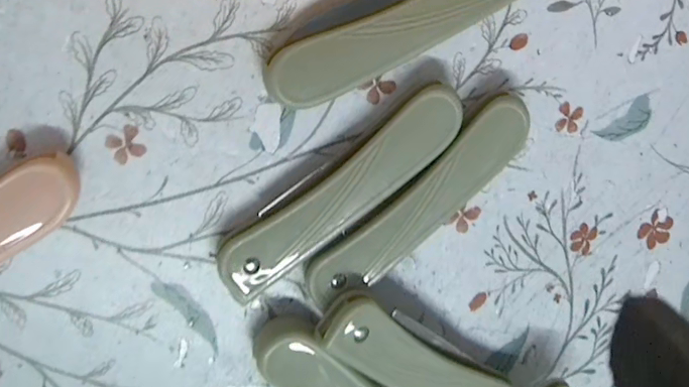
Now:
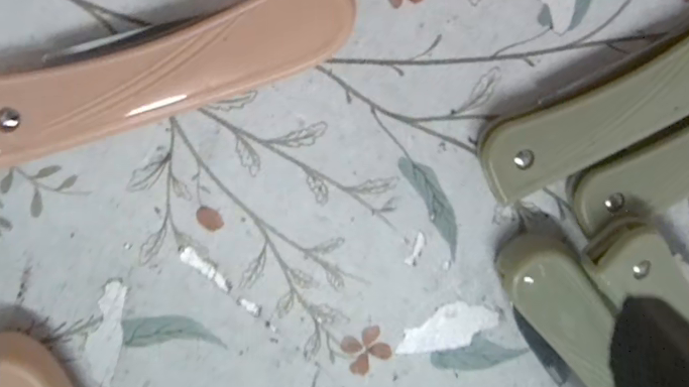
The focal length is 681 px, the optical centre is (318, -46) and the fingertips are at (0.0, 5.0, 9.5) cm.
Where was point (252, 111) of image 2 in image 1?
[10, 275]
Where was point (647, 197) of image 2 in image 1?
[365, 269]
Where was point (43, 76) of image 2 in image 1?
out of view
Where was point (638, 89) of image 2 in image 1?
[337, 189]
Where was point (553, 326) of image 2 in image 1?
out of view
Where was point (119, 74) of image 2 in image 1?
out of view
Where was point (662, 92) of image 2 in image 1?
[358, 186]
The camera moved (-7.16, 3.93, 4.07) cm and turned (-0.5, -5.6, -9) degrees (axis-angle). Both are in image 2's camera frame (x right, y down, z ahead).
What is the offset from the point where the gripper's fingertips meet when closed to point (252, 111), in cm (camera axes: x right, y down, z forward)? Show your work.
Match in image 1: (10, 275)
Lens distortion: small
With the camera's turn undone = (10, 275) rotated by (0.5, 5.6, 9) degrees = (45, 210)
Parallax in x = 45 - 252 = -207 px
Pixels from centre = 45 - 318 = -273 px
Depth = (focal length × move right - pixels from centre × move ahead) / parallax = (681 × (-7.16) - (-273) × 4.07) / (-207) = (-4875.96 - (-1111.11)) / (-207) = -3764.85 / (-207) = 18.2 cm
Right of the camera ≈ -1.8 cm
Down from the camera ≈ 3.9 cm
Offset = (right, down, depth) - fingertips = (-1.8, 3.9, 18.2) - (0.0, 5.0, 9.5) = (-1.8, -1.1, 8.7) cm
Would closing now pinch that exact spot? no
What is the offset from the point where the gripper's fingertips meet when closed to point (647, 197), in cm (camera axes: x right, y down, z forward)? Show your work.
Match in image 1: (365, 269)
Lens distortion: small
With the camera's turn undone = (365, 269) rotated by (0.5, 5.6, 9) degrees = (382, 273)
Parallax in x = 382 - 647 = -265 px
Pixels from centre = 382 - 318 = 64 px
Depth = (focal length × move right - pixels from centre × move ahead) / parallax = (681 × (-7.16) - 64 × 4.07) / (-265) = (-4875.96 - 260.48) / (-265) = -5136.44 / (-265) = 19.4 cm
Right of the camera ≈ 9.4 cm
Down from the camera ≈ 6.5 cm
Offset = (right, down, depth) - fingertips = (9.4, 6.5, 19.4) - (0.0, 5.0, 9.5) = (9.4, 1.5, 9.9) cm
Would closing now pinch that exact spot? no
